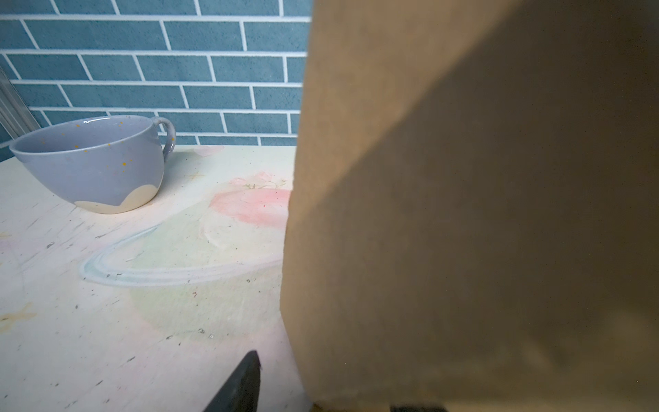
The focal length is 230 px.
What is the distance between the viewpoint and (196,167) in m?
0.370

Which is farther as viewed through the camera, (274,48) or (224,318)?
(274,48)

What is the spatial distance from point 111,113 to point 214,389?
0.542 m

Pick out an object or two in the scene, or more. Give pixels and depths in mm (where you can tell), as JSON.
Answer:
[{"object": "raised cardboard wall", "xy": [464, 213]}, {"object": "lilac cup", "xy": [93, 167], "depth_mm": 225}]

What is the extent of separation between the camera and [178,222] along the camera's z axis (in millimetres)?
262

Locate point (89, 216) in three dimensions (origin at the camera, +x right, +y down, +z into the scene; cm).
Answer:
(-27.5, -0.5, 27.3)

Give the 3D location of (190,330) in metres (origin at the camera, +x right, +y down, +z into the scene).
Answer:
(-0.093, 0.073, 0.163)

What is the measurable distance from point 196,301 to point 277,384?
9.2 cm

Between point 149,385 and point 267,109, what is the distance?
0.417m

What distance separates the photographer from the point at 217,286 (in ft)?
0.635

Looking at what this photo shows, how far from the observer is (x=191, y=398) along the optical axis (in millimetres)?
131

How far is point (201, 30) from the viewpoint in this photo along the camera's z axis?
1.211 feet

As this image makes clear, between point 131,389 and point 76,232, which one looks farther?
point 76,232

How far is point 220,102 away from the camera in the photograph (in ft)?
1.418

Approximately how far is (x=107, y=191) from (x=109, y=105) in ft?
1.025

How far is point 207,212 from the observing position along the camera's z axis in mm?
277

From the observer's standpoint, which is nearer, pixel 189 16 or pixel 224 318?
pixel 224 318

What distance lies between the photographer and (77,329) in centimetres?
16.6
